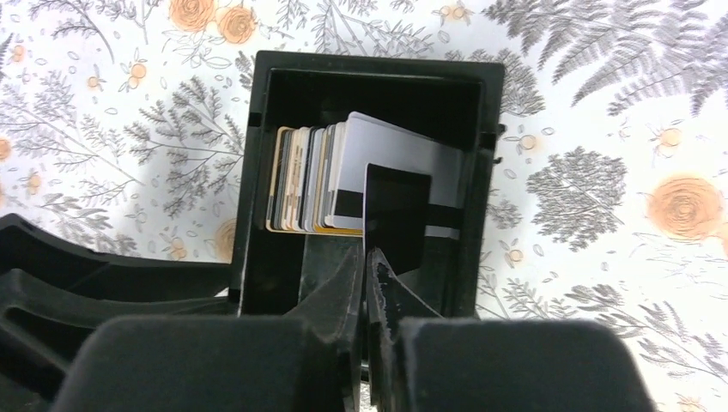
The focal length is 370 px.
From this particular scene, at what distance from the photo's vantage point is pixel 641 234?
0.223m

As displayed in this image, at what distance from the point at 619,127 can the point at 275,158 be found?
20.5 cm

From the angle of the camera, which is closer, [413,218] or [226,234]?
[413,218]

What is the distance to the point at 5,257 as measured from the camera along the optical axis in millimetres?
169

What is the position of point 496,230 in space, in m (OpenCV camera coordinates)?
(0.083, 0.013, 0.239)

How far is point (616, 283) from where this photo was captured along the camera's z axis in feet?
0.742

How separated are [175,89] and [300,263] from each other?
0.165 m

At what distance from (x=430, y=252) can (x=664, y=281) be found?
14.0cm

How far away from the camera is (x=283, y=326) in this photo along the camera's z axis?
3.4cm

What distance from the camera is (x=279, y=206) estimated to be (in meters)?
0.194

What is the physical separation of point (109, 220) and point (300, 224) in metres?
0.197

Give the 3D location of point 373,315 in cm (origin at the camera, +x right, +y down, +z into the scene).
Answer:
(0.1, 2.3, 8.2)

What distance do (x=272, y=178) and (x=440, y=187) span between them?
9.4 cm

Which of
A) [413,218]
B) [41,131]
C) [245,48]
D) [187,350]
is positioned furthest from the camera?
[41,131]

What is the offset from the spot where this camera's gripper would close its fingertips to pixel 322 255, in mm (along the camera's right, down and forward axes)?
(-30, 13, 107)

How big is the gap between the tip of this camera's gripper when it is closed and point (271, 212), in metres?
0.069

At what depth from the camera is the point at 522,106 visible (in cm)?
23.5

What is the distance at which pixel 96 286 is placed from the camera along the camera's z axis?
19.7 centimetres

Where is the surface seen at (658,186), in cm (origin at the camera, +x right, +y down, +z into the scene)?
(17.5, -1.4, 22.1)

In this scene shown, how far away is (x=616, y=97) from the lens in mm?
224

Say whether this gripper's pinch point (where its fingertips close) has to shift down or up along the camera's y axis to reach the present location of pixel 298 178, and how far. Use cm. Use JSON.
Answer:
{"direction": "up", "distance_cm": 3.4}

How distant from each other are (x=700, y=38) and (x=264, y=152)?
0.259 metres

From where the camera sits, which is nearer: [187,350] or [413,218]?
[187,350]

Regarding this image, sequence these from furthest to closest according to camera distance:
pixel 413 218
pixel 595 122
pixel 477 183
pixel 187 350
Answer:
pixel 595 122 > pixel 413 218 > pixel 477 183 > pixel 187 350

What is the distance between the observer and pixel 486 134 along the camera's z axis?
0.165 metres

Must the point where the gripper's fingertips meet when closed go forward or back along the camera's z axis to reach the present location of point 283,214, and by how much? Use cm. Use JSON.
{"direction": "forward", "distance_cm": 4.4}

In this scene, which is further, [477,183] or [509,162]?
[509,162]
